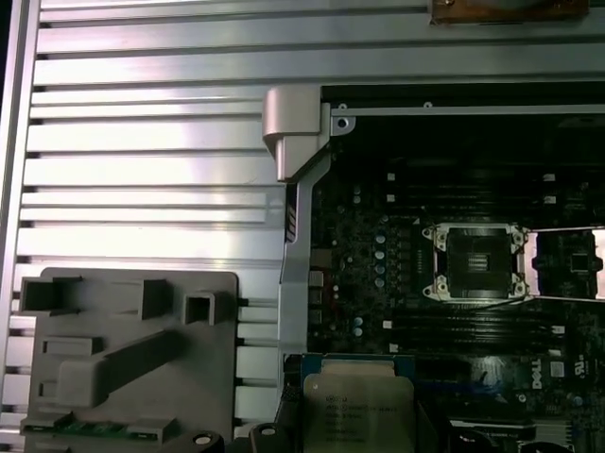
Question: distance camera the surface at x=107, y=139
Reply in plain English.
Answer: The distance between the lens and the surface at x=107, y=139 is 41.7 centimeters.

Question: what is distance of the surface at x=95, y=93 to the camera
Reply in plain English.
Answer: The distance between the lens and the surface at x=95, y=93 is 42.5 centimeters.

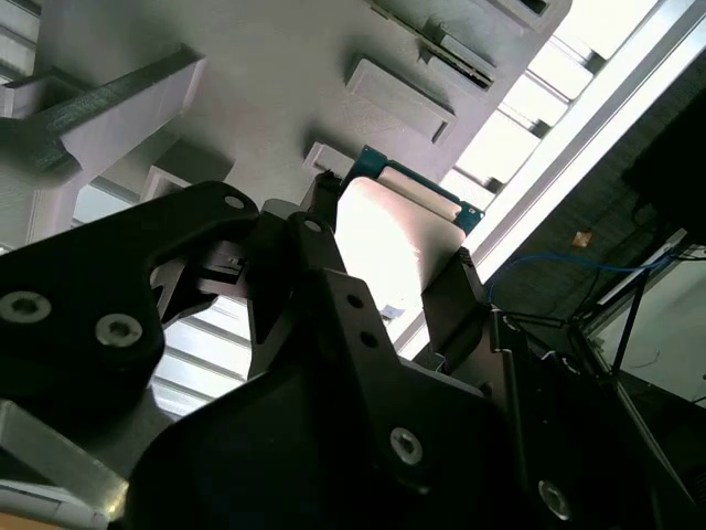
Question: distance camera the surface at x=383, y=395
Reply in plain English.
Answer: The distance between the lens and the surface at x=383, y=395 is 7.0 centimeters.

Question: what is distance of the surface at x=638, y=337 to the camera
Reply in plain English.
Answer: The distance between the lens and the surface at x=638, y=337 is 127.1 centimeters.

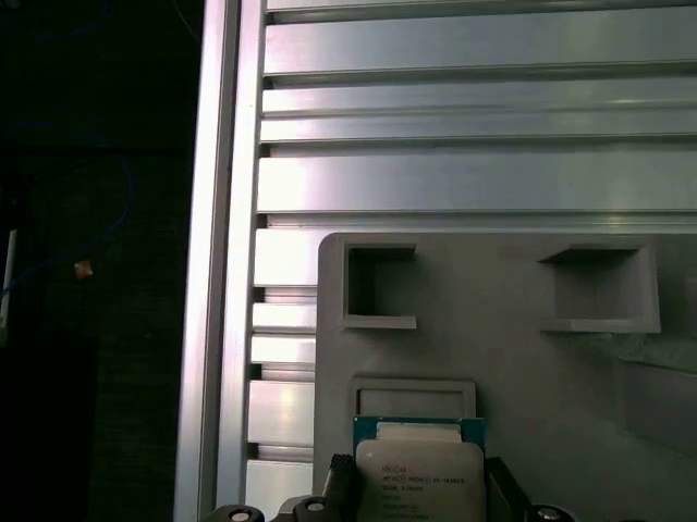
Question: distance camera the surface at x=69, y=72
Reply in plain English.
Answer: The distance between the lens and the surface at x=69, y=72 is 122.1 centimeters.

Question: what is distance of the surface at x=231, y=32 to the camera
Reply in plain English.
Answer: The distance between the lens and the surface at x=231, y=32 is 24.9 centimeters.

